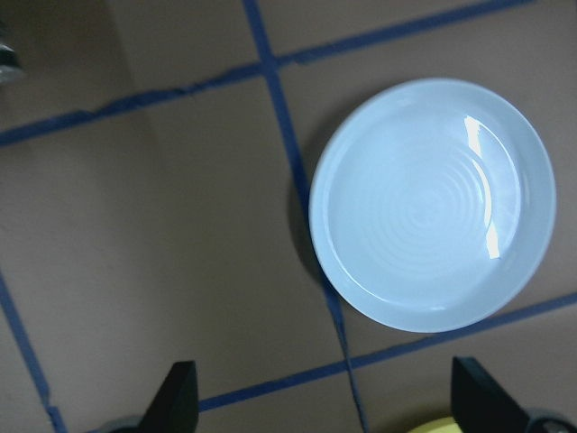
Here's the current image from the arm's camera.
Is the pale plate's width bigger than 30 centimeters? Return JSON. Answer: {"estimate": false}
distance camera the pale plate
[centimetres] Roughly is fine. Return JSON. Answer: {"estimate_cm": 32}
